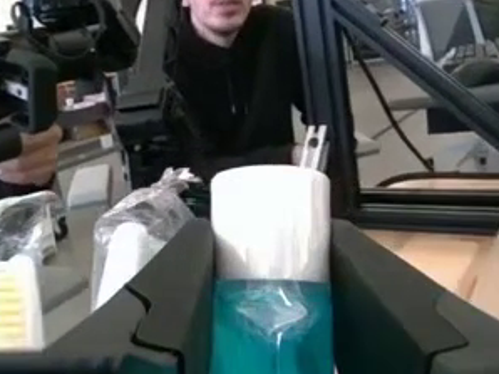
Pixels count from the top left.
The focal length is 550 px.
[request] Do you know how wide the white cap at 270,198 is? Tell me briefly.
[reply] Roughly 2.1cm.
